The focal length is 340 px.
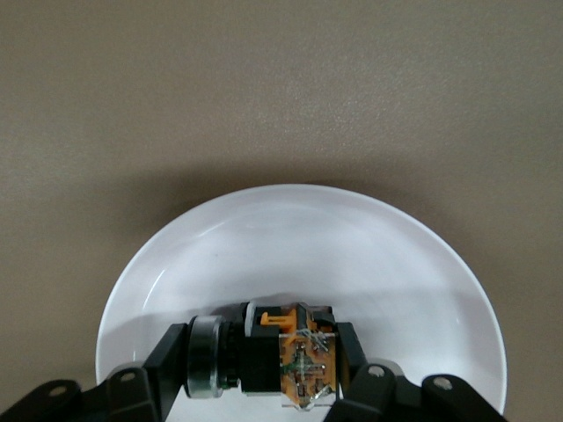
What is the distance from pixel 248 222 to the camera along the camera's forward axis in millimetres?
156

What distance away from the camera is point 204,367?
0.140 metres

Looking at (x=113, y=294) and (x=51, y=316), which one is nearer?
(x=113, y=294)

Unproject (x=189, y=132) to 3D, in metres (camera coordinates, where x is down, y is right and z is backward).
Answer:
(-0.037, -0.043, -0.157)

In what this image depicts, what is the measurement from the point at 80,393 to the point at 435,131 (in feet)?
0.553

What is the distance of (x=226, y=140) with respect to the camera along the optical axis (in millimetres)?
157

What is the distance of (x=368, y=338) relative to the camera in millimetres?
166

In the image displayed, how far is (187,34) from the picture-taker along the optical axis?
149mm

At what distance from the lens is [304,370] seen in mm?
143

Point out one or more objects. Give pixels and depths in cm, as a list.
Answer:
- plate [352, 238]: 15.5 cm

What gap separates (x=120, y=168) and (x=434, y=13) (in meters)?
0.156

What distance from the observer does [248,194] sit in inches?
5.65

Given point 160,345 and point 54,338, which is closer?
point 160,345

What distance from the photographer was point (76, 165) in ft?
0.531

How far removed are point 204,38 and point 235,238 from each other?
91 millimetres

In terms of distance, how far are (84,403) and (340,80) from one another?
153 mm

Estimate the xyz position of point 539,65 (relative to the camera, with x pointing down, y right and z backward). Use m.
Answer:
(-0.063, 0.110, -0.145)
